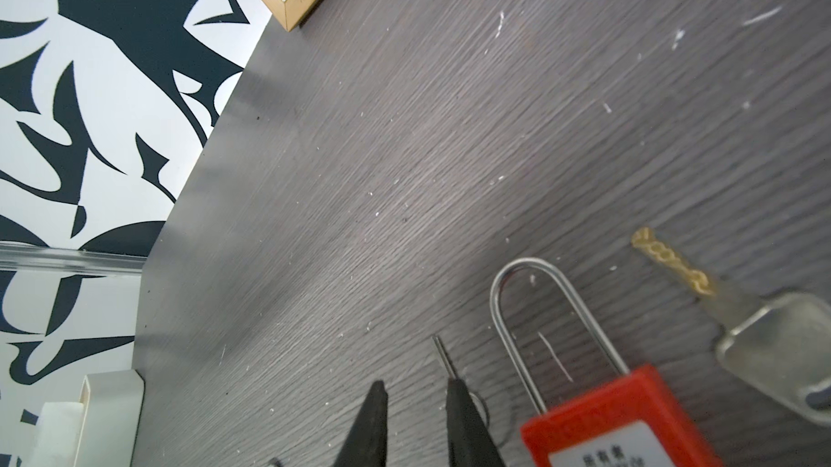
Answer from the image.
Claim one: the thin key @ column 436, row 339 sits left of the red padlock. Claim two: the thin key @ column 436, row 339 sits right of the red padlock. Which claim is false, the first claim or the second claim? the second claim
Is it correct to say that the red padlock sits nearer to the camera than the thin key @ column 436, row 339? yes
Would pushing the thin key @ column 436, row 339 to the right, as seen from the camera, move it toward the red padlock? yes
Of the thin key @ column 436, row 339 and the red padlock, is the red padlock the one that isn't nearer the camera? no
